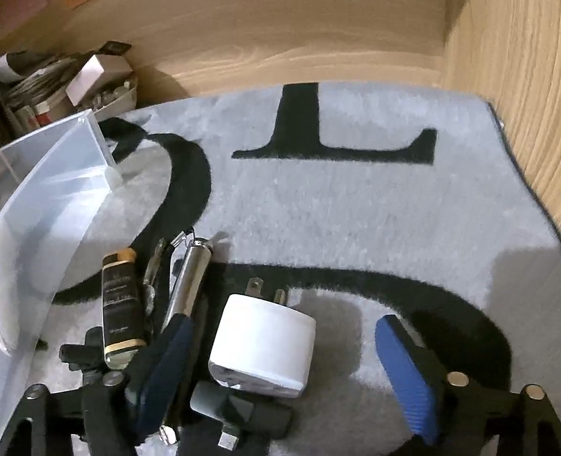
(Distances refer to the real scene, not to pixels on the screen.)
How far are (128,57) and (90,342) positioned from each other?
392 millimetres

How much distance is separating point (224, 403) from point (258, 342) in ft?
0.120

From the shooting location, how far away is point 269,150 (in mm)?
236

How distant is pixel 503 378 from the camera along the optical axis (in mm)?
94

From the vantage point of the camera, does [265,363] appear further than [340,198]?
No

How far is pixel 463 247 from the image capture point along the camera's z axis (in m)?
0.148

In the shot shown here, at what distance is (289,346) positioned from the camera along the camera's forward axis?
101mm

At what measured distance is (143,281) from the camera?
15.8cm

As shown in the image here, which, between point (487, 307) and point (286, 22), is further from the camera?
point (286, 22)

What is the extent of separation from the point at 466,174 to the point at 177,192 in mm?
223

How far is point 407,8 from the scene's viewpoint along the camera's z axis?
26.2 centimetres

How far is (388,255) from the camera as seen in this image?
15.3cm

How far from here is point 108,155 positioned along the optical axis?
222 millimetres

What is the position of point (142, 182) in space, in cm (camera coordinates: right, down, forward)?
(-11.8, -4.0, 23.2)

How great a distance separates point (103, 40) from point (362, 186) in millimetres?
417

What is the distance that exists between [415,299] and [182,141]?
0.796ft

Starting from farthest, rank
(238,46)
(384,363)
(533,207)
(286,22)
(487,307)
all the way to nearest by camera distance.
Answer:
(238,46) > (286,22) > (533,207) > (487,307) > (384,363)

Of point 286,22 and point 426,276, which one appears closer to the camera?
point 426,276

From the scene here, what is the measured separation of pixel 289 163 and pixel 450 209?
0.400ft

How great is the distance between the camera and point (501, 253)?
140 mm

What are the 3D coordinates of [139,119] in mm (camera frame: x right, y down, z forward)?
(-174, -136, 315)

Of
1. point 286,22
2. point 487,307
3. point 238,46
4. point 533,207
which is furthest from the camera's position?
point 238,46

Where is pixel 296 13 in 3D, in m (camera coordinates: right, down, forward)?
(0.019, -0.265, 0.291)
